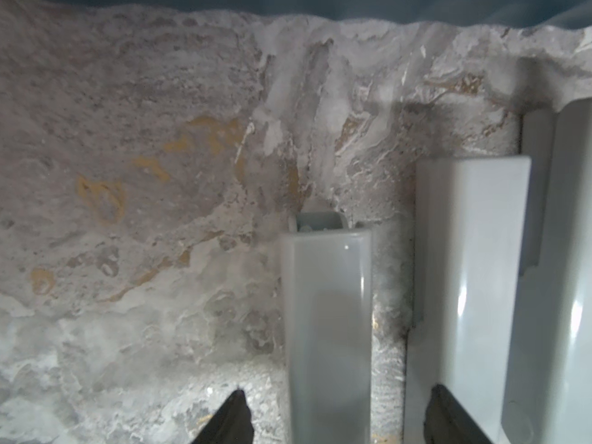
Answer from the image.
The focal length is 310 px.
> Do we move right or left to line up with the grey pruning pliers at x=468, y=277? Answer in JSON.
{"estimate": "right"}
